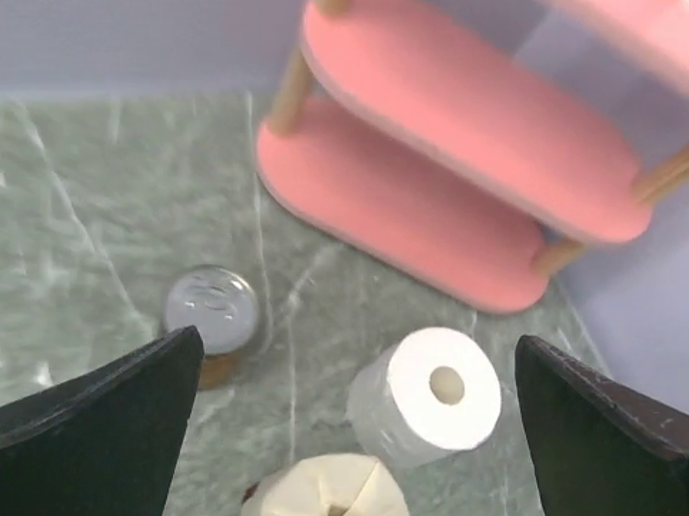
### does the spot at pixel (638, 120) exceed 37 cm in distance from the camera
yes

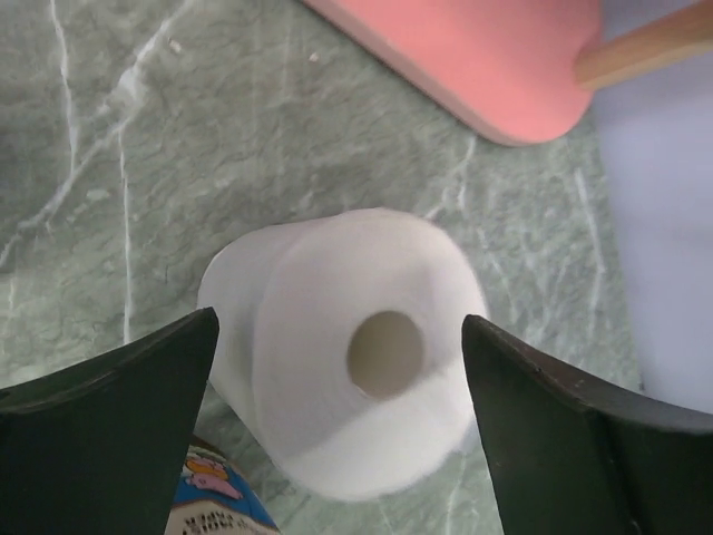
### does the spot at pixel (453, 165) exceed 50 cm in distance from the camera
no

